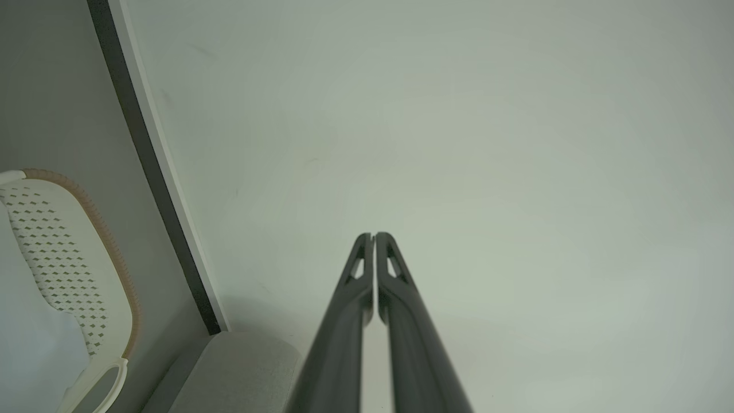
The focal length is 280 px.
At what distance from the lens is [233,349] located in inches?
26.11

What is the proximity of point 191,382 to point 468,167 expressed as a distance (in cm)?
75.4

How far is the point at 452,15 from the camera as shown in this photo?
471 mm

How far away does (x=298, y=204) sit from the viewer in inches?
25.21

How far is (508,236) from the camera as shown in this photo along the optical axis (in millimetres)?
677

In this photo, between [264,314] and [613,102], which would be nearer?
[613,102]

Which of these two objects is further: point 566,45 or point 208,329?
point 208,329

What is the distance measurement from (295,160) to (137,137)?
33.0cm

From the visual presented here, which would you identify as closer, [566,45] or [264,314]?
[566,45]

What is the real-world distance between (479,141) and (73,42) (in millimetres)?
745

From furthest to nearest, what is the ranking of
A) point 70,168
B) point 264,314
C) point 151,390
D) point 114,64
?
point 264,314 > point 151,390 > point 114,64 > point 70,168

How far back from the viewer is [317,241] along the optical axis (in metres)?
0.687

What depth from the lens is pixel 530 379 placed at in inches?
36.74

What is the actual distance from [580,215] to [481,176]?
0.879 ft

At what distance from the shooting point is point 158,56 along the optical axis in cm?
50.1

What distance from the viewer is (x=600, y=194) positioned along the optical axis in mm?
621

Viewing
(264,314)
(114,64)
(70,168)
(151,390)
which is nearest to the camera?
(70,168)

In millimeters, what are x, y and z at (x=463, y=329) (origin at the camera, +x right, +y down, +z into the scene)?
(282, 331, 825)

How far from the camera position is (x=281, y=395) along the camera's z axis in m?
0.586

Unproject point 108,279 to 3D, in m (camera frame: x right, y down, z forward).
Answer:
(-0.372, 0.089, 0.386)

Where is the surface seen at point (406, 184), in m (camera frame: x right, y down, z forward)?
(0.084, -0.073, 0.616)

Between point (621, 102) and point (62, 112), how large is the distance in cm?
100.0

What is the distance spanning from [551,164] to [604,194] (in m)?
0.161
